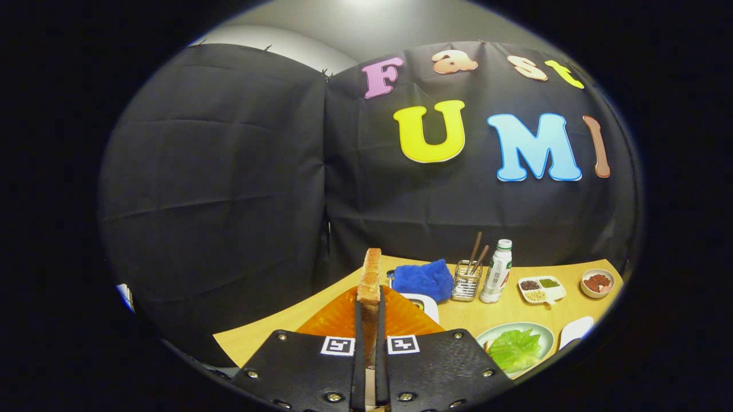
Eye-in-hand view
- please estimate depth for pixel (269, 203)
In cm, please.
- 73.3 centimeters.
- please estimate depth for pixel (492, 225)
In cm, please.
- 58.3 centimeters.
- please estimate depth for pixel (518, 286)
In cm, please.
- 41.8 centimeters.
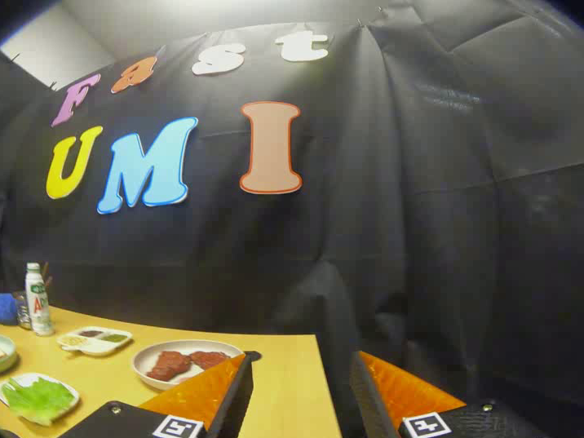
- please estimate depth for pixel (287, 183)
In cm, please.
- 67.6 centimeters.
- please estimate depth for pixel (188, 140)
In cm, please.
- 73.5 centimeters.
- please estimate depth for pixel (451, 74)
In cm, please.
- 45.8 centimeters.
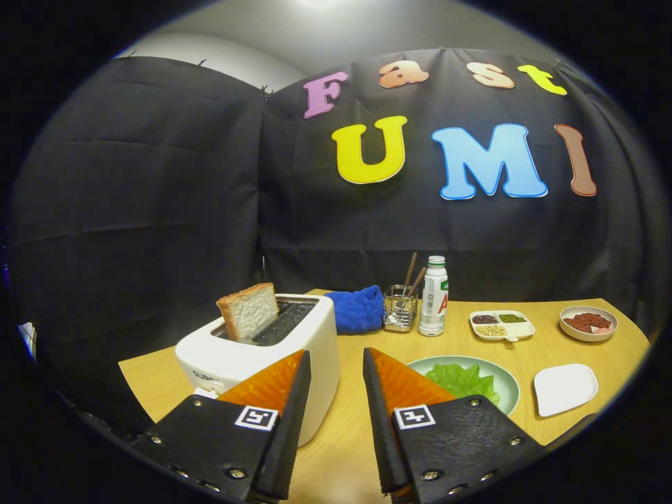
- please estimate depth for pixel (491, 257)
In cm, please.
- 59.0 centimeters.
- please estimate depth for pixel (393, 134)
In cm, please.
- 71.4 centimeters.
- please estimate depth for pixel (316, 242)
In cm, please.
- 93.3 centimeters.
